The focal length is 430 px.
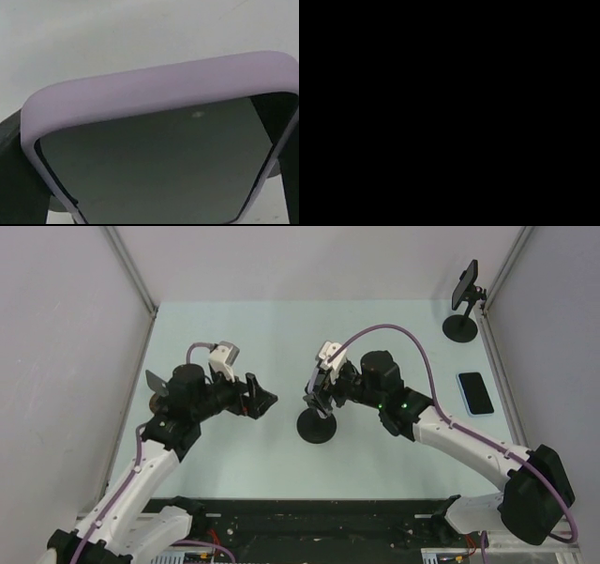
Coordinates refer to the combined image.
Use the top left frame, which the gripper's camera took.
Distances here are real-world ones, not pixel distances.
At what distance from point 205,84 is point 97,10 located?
0.318 meters

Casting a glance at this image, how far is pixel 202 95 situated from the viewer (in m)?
0.096

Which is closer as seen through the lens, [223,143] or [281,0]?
[223,143]

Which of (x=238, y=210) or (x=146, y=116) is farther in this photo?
(x=238, y=210)

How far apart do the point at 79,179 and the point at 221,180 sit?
4.8 cm

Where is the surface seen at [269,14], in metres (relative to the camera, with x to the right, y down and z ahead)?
(0.119, -0.097, 0.411)

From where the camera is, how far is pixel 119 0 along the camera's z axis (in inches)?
15.74

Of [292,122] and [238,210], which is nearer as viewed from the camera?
[292,122]

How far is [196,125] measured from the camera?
107 mm

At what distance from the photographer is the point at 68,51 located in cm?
38.1

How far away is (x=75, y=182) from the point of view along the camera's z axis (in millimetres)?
129

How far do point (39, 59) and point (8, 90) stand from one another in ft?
0.124

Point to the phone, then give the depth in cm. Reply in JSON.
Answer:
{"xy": [166, 141], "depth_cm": 11.2}

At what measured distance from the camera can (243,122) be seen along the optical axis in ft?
0.357

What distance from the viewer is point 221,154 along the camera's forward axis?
12.6cm

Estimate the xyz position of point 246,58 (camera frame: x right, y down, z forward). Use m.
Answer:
(0.023, -0.013, 0.099)

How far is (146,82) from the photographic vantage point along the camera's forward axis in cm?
9.8
